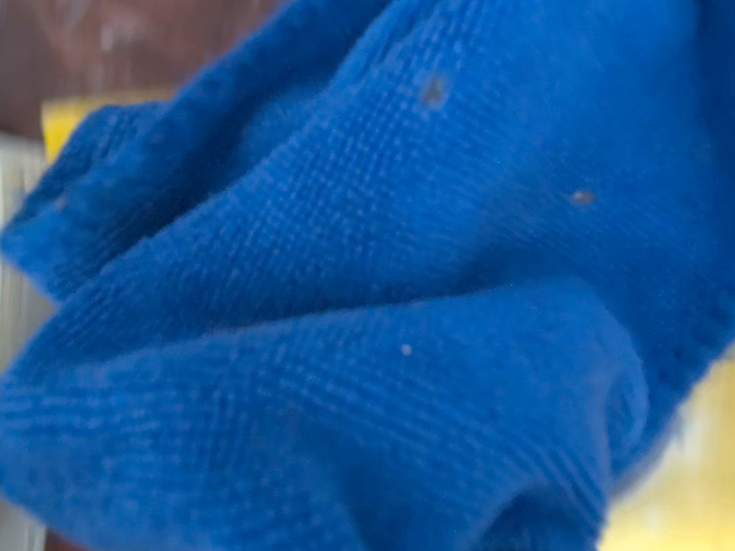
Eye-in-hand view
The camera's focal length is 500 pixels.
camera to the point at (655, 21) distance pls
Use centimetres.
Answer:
Somewhere near 7.0 cm.
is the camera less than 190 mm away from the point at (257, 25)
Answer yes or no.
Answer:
Yes
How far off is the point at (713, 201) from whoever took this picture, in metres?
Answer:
I'd estimate 0.078 m.
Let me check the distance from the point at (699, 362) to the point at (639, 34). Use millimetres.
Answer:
Close to 50 mm.
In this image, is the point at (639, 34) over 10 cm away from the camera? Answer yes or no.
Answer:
No
